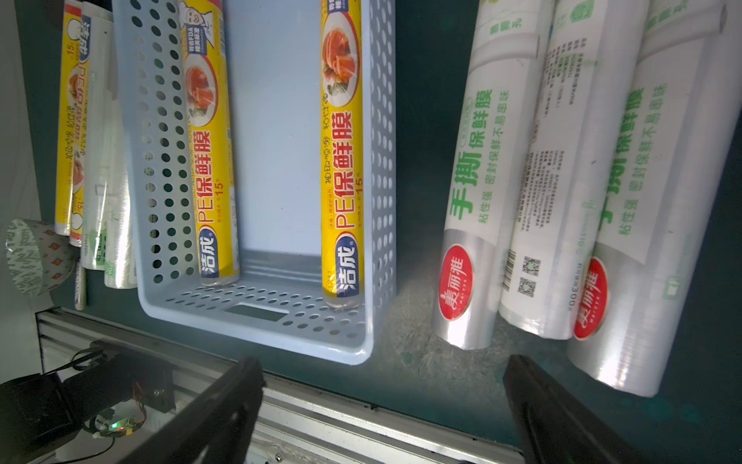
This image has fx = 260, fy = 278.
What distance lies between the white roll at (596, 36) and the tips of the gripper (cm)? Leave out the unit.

20.1

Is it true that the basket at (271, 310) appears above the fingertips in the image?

yes

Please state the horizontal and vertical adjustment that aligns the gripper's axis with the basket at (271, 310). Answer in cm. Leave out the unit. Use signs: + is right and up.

-9.8, -8.3

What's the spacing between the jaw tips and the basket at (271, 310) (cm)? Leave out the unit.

17.6

